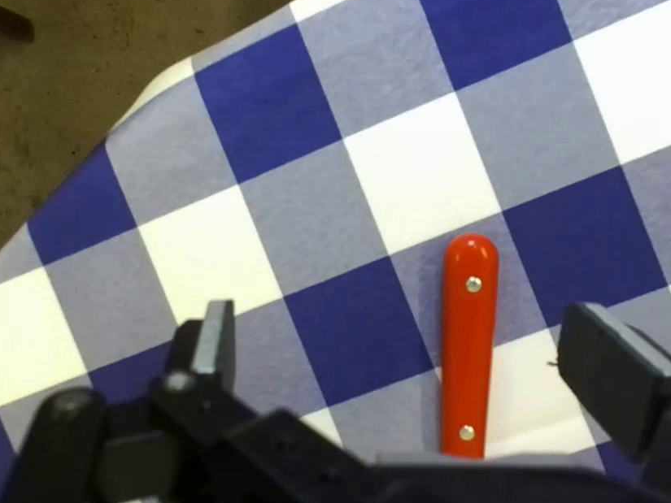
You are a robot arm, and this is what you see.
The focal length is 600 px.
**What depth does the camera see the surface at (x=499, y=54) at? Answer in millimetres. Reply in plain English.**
Estimated at 205 mm.

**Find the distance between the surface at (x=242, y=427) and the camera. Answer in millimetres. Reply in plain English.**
95 mm, roughly.

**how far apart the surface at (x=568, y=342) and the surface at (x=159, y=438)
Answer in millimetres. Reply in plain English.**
roughly 107 mm

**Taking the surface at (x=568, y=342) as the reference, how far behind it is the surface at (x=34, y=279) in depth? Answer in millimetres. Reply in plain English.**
The gap is 56 mm.

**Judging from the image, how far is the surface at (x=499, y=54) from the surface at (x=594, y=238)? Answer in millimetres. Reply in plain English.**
~69 mm

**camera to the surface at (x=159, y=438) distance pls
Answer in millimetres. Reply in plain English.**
109 mm, roughly.

